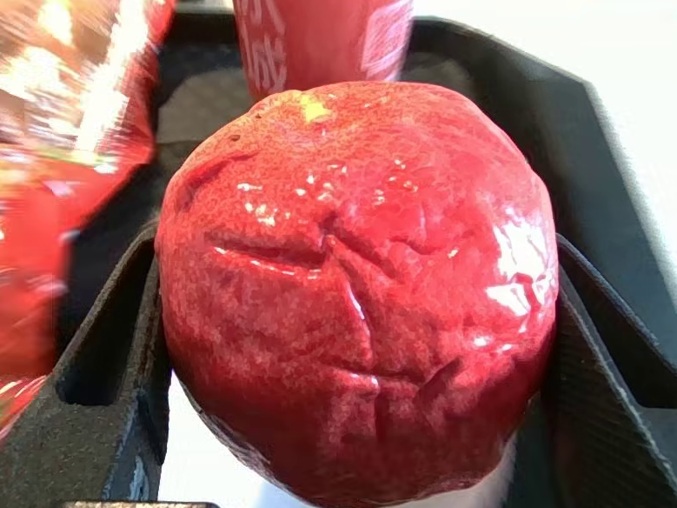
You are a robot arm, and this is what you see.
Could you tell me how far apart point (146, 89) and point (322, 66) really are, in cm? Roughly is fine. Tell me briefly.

The vector from point (146, 89) to point (322, 66) has a length of 8 centimeters.

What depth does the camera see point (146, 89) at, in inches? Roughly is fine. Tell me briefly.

Measured from the camera, point (146, 89) is 9 inches away.

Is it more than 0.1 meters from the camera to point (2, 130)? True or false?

True.

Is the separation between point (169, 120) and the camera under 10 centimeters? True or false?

False.

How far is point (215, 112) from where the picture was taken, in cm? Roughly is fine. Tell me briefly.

The z-distance from the camera to point (215, 112) is 26 centimeters.

